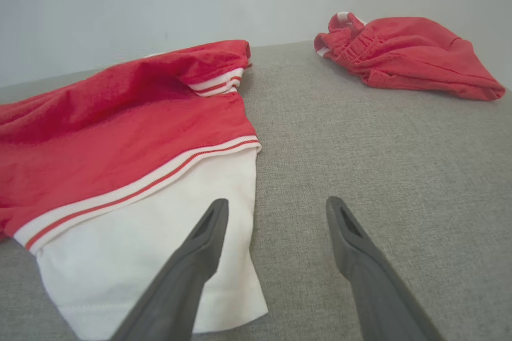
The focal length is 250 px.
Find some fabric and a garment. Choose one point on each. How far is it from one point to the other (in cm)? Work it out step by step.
Fabric: at (467, 180), depth ~ 17.2 cm
Garment: at (402, 53), depth ~ 23.8 cm
Difference in the image plane ~ 13.1 cm
Depth difference = 23.8 - 17.2 = 6.6 cm
Straight-line distance = sqrt(difference in the image plane**2 + depth difference**2) = sqrt(13.1**2 + 6.6**2) = 14.7 cm
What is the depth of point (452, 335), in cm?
11.6
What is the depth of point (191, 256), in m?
0.08
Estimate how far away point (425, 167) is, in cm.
18.1
